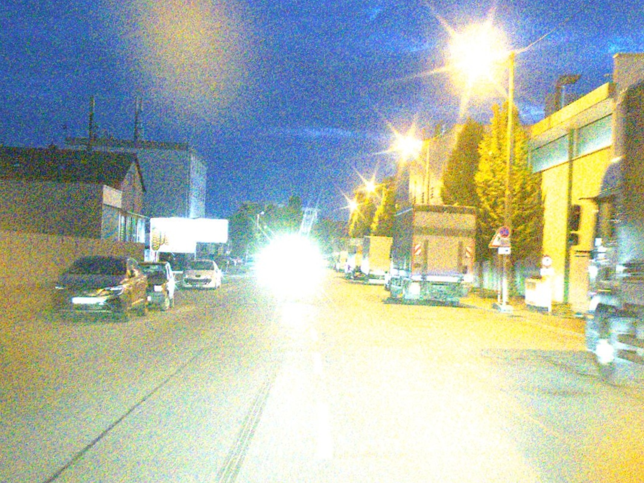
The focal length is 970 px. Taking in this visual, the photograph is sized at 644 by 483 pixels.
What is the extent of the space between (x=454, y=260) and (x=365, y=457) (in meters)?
31.6

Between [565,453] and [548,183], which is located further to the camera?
[548,183]

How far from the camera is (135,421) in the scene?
959cm

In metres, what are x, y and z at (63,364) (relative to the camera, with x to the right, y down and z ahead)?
(-3.80, 1.73, 14.66)

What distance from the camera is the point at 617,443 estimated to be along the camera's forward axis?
334 inches

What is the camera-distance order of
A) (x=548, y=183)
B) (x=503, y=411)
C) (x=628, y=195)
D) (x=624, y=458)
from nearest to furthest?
(x=624, y=458)
(x=503, y=411)
(x=628, y=195)
(x=548, y=183)

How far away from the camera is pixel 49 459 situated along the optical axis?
7.82 meters

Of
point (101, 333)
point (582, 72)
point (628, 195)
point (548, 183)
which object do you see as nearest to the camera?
point (628, 195)

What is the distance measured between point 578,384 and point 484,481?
6.19m

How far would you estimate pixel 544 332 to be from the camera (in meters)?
23.4

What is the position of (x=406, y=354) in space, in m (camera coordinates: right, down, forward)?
(1.44, 1.85, 16.56)

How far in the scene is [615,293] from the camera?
43.6 ft

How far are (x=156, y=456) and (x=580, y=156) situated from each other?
110 ft

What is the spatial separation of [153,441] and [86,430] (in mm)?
980

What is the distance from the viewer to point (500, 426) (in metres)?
9.35

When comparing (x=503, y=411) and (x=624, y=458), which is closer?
(x=624, y=458)

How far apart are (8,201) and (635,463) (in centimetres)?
6354

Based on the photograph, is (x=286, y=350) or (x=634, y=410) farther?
(x=286, y=350)

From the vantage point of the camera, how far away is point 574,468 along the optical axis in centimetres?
741

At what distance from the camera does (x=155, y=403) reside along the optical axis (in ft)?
35.3

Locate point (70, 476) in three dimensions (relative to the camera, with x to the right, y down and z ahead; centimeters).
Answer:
(-183, 163, 720)

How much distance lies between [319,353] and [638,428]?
7.99 m

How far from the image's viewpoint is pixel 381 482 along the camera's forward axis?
6.94 metres
